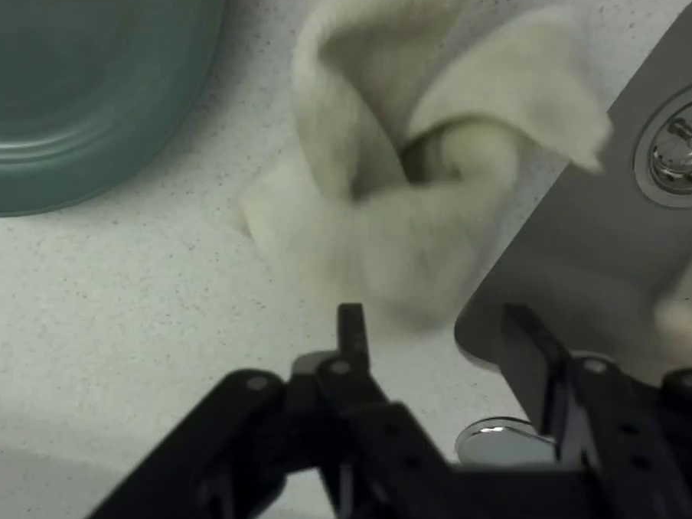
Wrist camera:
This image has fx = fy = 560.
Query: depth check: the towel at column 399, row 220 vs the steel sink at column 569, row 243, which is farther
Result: The steel sink is further.
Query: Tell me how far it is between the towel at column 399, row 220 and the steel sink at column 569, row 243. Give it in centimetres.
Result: About 22.6 centimetres, straight-line.
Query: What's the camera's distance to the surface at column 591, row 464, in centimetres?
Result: 9.8 centimetres.
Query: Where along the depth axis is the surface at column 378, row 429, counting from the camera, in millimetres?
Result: Its depth is about 96 millimetres.
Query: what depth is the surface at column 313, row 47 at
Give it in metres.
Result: The depth is 0.229 metres.
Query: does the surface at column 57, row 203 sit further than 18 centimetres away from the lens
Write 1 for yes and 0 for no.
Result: 1
